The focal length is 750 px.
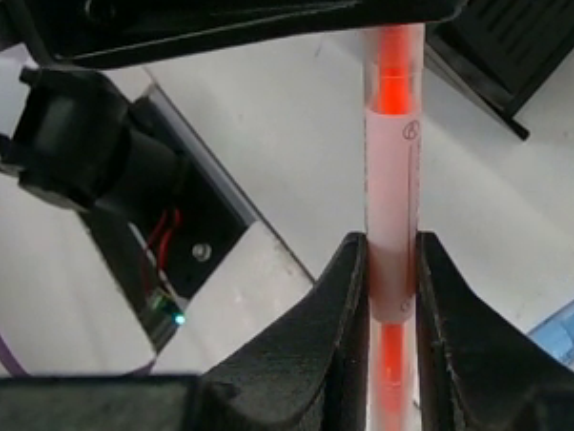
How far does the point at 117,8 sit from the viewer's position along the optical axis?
14.2 cm

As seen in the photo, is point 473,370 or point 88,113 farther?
point 88,113

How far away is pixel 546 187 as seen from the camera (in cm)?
42.5

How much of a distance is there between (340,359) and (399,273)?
5.1 centimetres

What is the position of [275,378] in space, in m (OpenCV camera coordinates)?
(-0.001, 0.017, 0.081)

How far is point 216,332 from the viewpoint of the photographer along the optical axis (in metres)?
0.54

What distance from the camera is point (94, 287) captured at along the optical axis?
643 mm

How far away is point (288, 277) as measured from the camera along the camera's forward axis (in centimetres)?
51.7

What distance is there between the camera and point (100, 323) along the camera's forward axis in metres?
0.62

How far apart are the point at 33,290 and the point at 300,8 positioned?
2.018 ft

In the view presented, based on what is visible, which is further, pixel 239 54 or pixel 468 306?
pixel 239 54

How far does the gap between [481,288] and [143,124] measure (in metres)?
0.33

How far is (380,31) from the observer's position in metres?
0.12

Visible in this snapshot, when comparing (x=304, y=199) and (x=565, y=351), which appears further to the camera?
(x=304, y=199)

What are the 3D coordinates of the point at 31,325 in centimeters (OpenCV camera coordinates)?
(-21.0, 9.0, 67.5)

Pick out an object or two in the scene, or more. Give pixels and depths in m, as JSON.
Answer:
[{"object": "orange pen", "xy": [391, 82], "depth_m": 0.117}]

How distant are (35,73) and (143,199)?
0.12m

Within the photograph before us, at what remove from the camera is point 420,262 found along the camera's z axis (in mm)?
125
